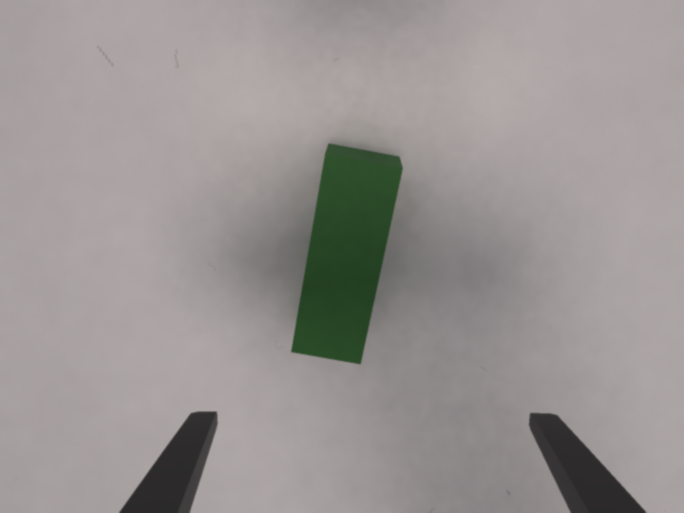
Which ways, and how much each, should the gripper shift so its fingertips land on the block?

Left by 0.7 cm; up by 2.9 cm; forward by 7.0 cm

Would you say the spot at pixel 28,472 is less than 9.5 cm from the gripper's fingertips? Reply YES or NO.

NO

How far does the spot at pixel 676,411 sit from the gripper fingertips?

Around 17.7 cm

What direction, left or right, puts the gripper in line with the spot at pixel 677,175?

Right

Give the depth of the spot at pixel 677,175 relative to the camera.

Around 24.8 cm

